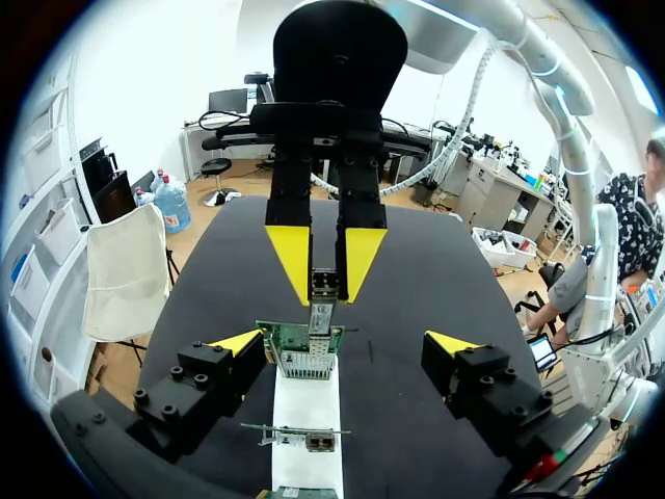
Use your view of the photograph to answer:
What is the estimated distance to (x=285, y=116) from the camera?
11.9 cm

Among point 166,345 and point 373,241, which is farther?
point 166,345

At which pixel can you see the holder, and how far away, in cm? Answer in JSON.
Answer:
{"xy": [308, 416], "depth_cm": 20.4}

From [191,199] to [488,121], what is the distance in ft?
12.312

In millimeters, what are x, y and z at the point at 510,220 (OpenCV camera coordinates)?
(1697, -337, 1713)

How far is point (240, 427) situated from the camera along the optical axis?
0.180m

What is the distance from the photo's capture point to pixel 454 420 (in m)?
0.208

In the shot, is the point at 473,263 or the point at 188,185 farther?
the point at 188,185

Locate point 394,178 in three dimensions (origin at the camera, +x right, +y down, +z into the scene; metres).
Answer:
(0.644, -0.945, 2.559)

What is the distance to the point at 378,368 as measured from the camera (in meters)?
0.269

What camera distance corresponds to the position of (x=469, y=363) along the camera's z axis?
0.203 ft

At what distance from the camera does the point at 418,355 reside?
0.288m

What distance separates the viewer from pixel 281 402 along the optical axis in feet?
0.696

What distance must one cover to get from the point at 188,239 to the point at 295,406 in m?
1.763

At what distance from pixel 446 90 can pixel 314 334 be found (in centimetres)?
319.8

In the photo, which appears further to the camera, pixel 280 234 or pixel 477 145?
pixel 477 145

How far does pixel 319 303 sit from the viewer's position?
0.428 ft

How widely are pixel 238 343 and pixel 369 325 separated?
259 mm

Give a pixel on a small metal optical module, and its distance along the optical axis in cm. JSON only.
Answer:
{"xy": [323, 284], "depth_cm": 13.0}
